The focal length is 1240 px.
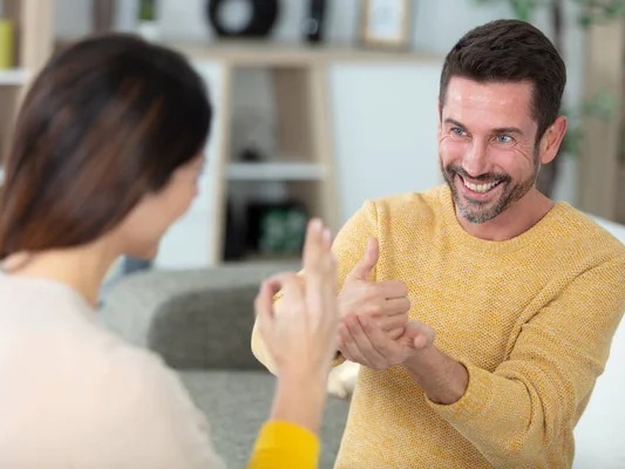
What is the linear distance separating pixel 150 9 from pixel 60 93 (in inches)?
137

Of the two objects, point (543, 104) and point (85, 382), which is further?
point (543, 104)

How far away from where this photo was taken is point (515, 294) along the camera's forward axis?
176 centimetres

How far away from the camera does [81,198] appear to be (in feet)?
3.58

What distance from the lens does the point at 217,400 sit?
8.50 ft

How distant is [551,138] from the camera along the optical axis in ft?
5.90

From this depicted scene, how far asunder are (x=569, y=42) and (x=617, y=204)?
30.0 inches

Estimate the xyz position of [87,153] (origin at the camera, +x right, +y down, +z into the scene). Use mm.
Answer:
(-197, -71, 1086)

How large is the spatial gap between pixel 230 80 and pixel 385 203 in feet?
8.64

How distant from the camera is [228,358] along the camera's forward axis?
9.41 feet

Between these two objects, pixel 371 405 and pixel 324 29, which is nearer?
pixel 371 405

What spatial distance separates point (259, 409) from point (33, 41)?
6.82 feet

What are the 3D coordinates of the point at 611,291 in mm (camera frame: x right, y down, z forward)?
(419, 80, 1736)

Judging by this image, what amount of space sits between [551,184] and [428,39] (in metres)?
0.82

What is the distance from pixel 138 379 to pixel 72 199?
0.17 meters

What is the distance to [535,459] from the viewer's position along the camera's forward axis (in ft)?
5.46

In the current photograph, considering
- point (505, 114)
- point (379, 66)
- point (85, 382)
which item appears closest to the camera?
point (85, 382)

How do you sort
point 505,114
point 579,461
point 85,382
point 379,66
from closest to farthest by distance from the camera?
point 85,382, point 505,114, point 579,461, point 379,66

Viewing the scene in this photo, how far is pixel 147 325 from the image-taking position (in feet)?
9.04

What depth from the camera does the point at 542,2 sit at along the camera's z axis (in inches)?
194

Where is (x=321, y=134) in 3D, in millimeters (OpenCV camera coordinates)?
(34, -367, 4527)

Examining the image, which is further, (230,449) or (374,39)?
(374,39)

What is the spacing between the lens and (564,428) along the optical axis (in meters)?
1.72
